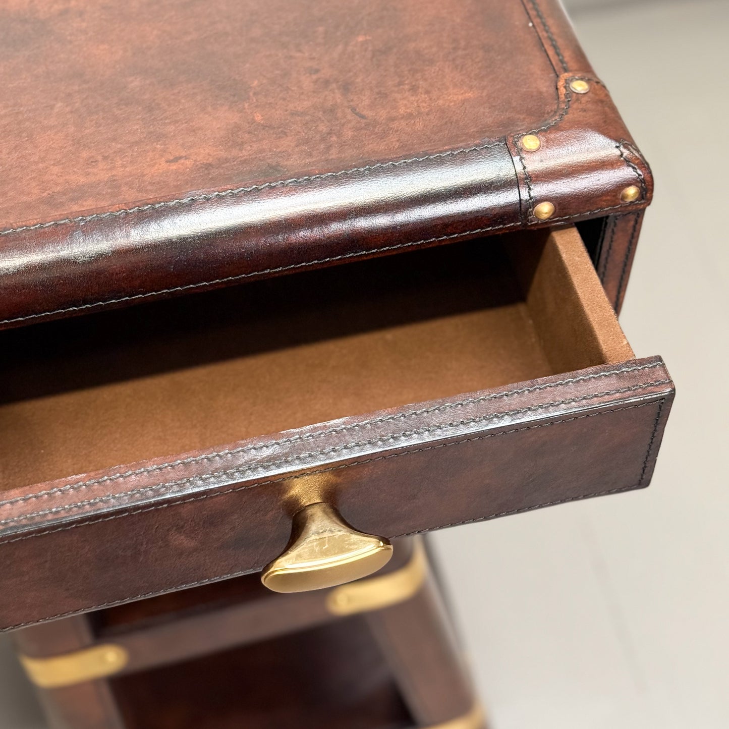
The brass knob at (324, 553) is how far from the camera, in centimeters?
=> 54.2 centimeters
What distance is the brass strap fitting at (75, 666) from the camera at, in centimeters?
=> 71.6 centimeters
